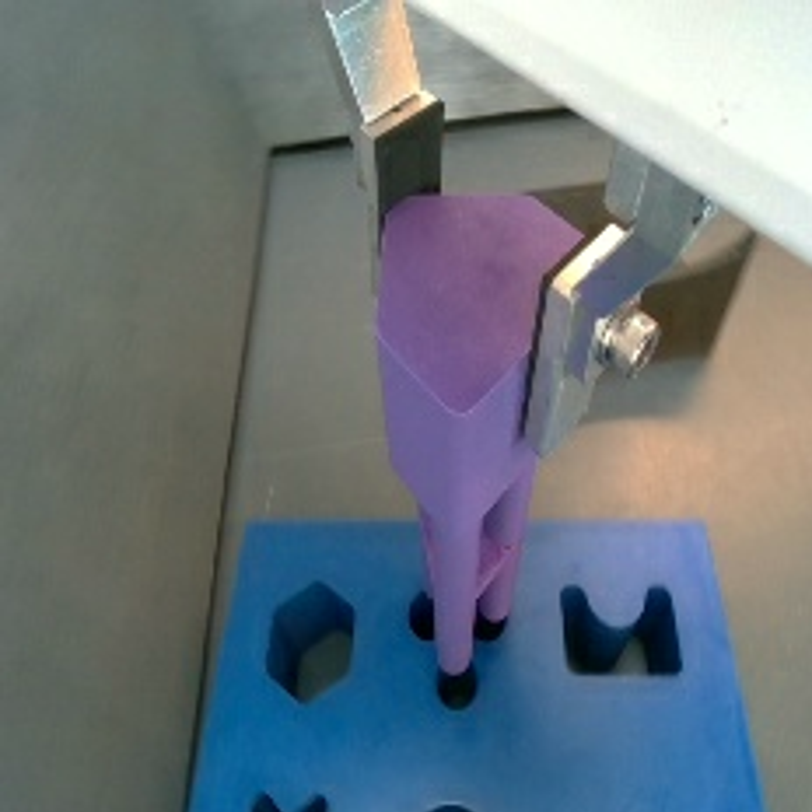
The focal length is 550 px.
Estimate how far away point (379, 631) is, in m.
0.252
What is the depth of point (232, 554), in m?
0.328
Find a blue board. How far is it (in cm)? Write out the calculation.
Position in the image: (561, 750)
Opposite edges: (211, 708), (743, 708)
Apparent span = 743 - 211 = 532 px
Physical span ~ 22.9 cm
Distance from the camera = focal length * physical span / apparent span = 550 * 22.9 / 532 = 23.7 cm
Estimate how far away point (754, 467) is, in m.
0.335
